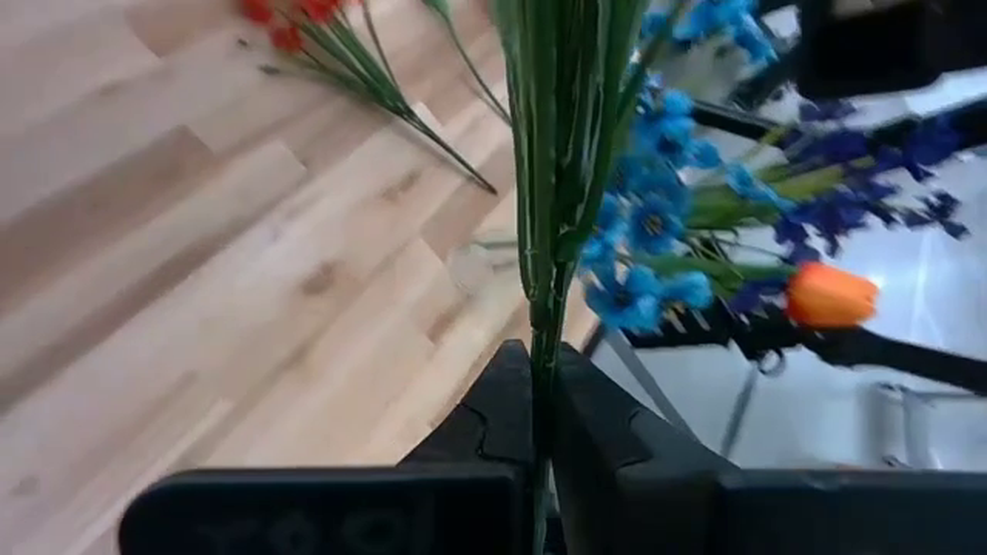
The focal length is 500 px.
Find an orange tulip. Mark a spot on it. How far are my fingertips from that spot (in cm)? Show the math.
Where the fingertips would meet: pixel (543, 368), depth ≈ 11.0 cm
Orange tulip: pixel (830, 295), depth ≈ 27.2 cm
Ahead = object depth − fingertip depth = 27.2 − 11.0 = 16.2 cm
Right of the fingertips ≈ 17.3 cm
Down from the fingertips ≈ -1.2 cm
Straight-line distance = √(ahead² + right² + down²) = √(16.2² + 17.3² + (-1.2)²) = 23.7 cm
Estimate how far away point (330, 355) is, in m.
0.40
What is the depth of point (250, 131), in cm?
39.0
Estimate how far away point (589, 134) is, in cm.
8.6
